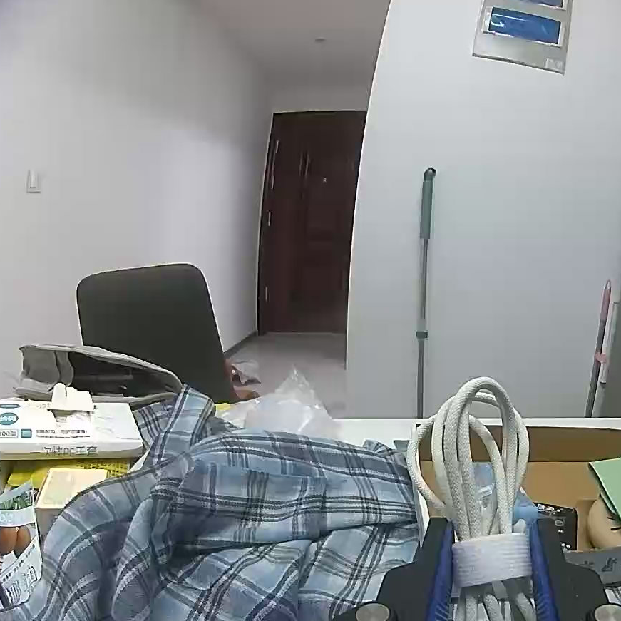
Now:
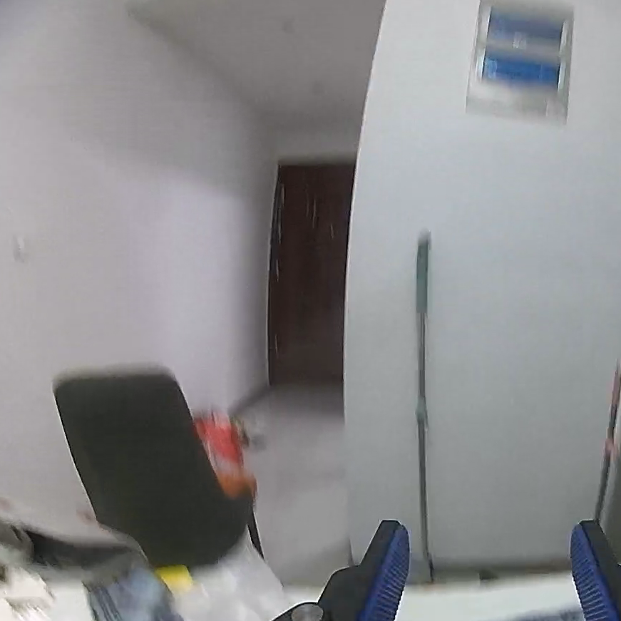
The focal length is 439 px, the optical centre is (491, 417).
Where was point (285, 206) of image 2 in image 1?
[279, 158]
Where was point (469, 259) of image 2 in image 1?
[470, 191]
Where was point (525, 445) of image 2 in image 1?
[518, 366]
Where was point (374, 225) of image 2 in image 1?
[383, 158]
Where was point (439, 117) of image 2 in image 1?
[447, 65]
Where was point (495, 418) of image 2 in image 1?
[490, 339]
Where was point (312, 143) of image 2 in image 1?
[308, 98]
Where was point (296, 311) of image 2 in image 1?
[288, 260]
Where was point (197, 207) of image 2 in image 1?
[197, 154]
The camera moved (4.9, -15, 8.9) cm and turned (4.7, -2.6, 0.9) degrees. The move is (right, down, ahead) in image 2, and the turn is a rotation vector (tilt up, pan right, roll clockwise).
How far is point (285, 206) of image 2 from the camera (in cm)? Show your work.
In image 1: (279, 158)
Lens distortion: too large to triangulate
Estimated depth ≈ 335.9 cm
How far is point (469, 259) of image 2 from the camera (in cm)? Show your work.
In image 1: (470, 191)
Lens distortion: too large to triangulate
Estimated depth ≈ 126.9 cm
